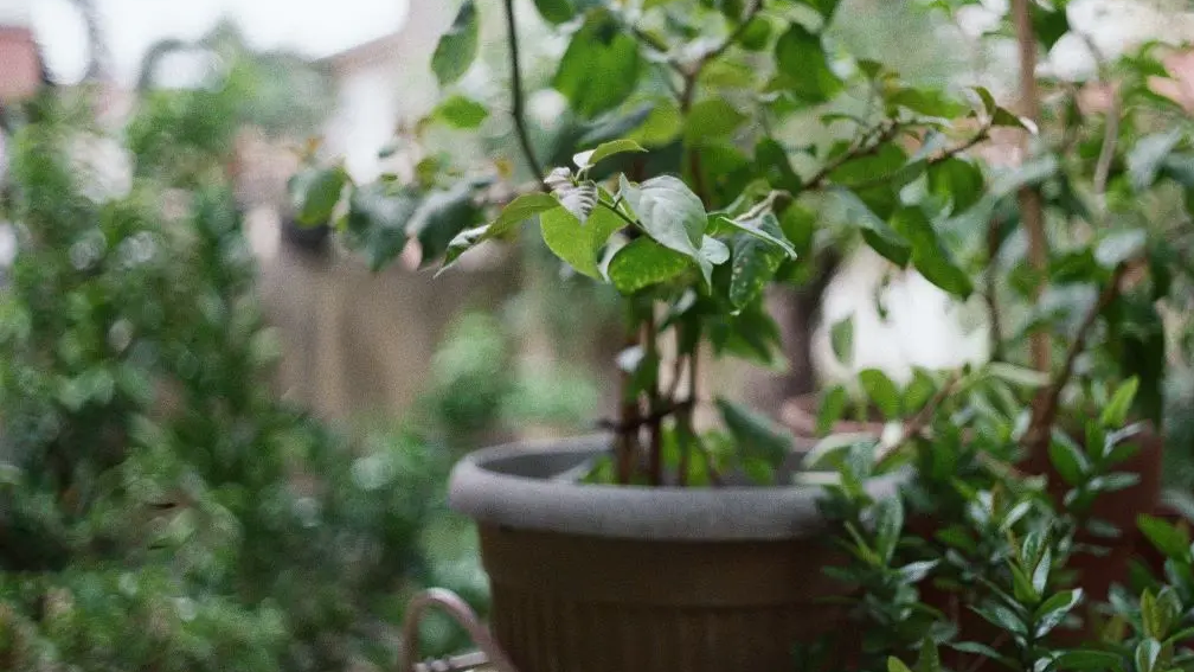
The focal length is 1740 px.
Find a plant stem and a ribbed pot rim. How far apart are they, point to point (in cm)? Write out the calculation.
Plant stem: pixel (512, 43), depth ~ 127.0 cm
Ribbed pot rim: pixel (628, 509), depth ~ 124.2 cm
Offset in the image plane ~ 34.6 cm
Depth offset = 127.0 - 124.2 = 2.8 cm
Total distance = sqrt(offset in the image plane**2 + depth offset**2) = sqrt(34.6**2 + 2.8**2) = 34.7 cm
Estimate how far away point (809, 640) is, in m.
1.281
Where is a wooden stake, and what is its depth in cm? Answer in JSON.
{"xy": [1033, 113], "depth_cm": 150.8}
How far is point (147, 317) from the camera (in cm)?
191.2
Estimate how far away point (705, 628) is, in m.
1.261
